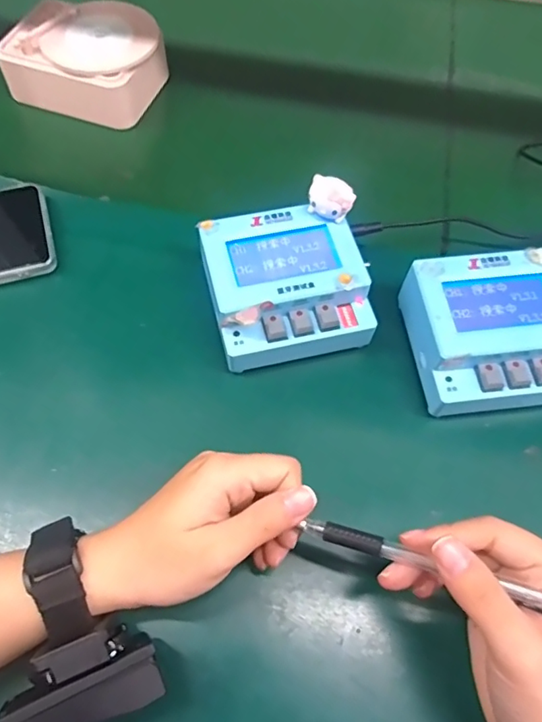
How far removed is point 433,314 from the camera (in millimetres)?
330

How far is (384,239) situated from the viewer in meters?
0.43

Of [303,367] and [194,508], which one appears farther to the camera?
[303,367]

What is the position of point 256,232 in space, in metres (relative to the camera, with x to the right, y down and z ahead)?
(-0.010, -0.087, 0.360)

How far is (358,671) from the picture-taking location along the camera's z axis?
27.4 cm

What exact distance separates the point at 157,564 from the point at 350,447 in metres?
0.16

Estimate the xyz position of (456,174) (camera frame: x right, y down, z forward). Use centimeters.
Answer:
(16.4, -16.5, 47.3)

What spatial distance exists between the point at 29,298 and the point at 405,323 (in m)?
0.27

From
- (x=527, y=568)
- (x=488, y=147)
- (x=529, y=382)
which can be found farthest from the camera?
(x=488, y=147)

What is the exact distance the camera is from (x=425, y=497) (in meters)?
0.33

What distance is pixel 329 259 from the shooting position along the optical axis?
1.155 feet

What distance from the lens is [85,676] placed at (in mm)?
222

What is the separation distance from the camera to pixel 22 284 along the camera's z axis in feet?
1.27

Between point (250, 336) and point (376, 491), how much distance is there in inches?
5.12

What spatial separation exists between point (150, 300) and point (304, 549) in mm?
203

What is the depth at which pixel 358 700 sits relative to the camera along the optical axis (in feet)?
0.88

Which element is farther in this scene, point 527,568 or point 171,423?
point 171,423

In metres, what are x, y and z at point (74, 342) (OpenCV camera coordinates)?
(-0.138, -0.013, 0.367)

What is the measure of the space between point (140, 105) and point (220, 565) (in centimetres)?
42.2

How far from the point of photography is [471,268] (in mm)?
349

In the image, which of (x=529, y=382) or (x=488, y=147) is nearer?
(x=529, y=382)

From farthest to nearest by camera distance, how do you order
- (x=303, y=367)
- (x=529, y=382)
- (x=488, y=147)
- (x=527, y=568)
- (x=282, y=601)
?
(x=488, y=147) > (x=303, y=367) > (x=529, y=382) > (x=282, y=601) > (x=527, y=568)

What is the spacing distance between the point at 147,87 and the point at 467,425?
0.41m
